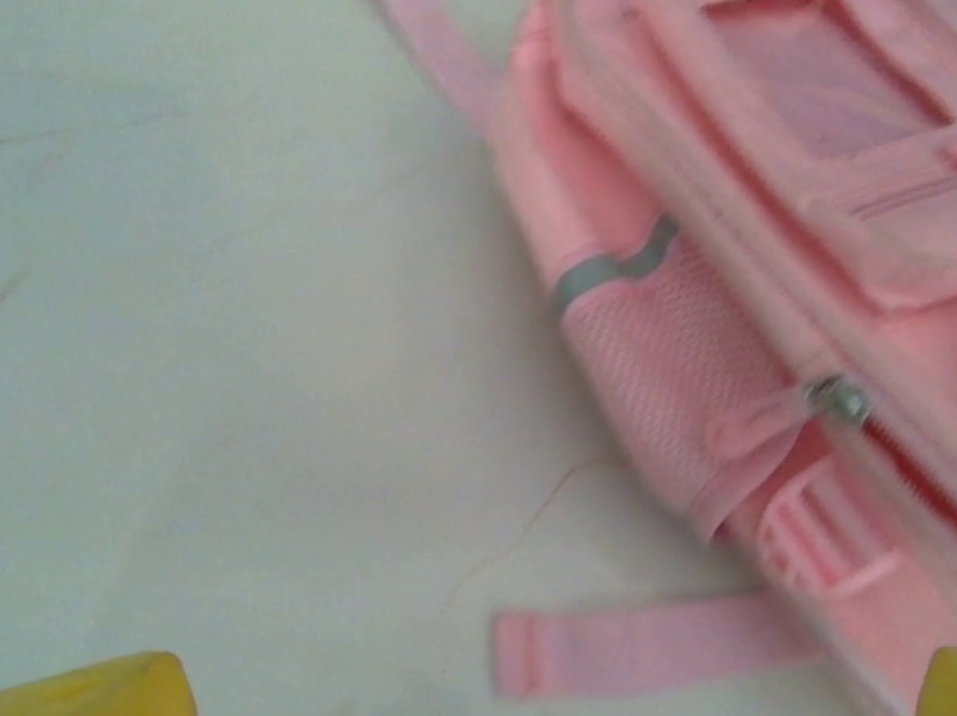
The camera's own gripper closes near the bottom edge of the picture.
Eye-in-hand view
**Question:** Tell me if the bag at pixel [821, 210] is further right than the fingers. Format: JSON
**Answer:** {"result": true}

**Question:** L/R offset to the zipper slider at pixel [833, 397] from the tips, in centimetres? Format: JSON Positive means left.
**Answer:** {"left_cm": -7.4}

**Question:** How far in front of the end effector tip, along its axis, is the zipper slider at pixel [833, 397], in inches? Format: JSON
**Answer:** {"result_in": 4.1}

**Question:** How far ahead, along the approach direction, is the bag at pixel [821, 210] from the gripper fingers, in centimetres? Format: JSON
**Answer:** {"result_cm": 14.8}

